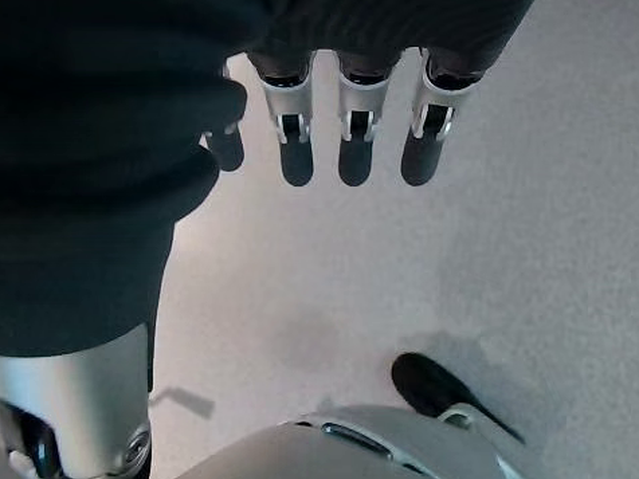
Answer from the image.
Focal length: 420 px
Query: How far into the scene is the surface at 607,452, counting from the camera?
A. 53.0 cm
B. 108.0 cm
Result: A
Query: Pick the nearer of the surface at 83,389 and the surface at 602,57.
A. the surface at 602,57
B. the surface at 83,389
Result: B
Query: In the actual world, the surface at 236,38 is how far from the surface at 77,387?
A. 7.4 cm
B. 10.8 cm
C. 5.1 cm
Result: A
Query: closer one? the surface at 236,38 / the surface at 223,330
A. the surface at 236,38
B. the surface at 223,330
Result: A
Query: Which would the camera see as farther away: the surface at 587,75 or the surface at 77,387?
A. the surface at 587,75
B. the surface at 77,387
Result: A
